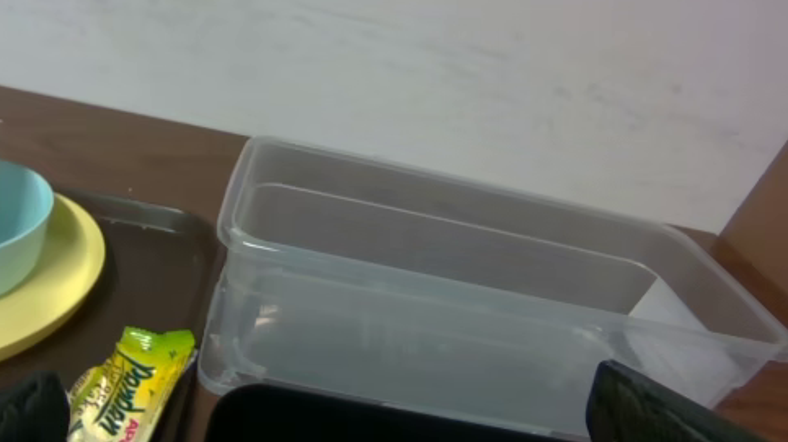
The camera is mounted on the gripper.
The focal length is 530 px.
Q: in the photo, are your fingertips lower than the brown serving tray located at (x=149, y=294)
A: Yes.
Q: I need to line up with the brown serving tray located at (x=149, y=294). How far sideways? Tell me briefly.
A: Just about 0.111 m to the left.
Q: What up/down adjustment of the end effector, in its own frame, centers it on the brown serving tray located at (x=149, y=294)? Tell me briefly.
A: Move 0.118 m down.
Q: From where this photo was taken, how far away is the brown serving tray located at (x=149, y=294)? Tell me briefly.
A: Its depth is about 0.346 m.
